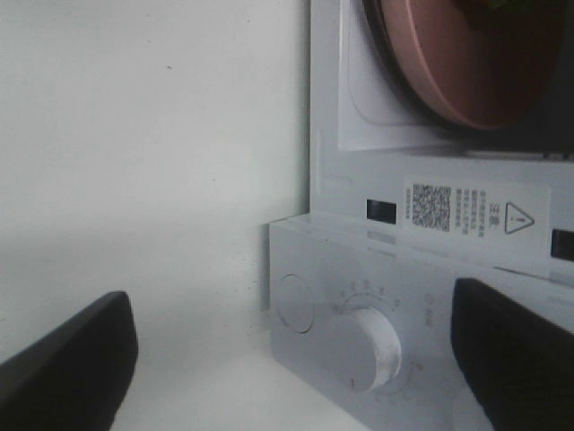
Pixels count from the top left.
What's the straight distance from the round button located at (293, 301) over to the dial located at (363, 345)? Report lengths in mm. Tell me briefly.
It's about 55 millimetres.
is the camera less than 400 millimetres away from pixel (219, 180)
yes
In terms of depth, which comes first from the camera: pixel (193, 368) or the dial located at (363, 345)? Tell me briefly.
That would be the dial located at (363, 345).
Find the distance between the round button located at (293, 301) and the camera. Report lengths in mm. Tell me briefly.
Its depth is about 251 millimetres.
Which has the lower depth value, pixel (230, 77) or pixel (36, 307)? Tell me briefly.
Pixel (36, 307) is closer.
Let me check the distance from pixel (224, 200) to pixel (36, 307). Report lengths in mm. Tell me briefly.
approx 114 millimetres
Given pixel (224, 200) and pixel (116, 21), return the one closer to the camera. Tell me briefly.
Going with pixel (116, 21).
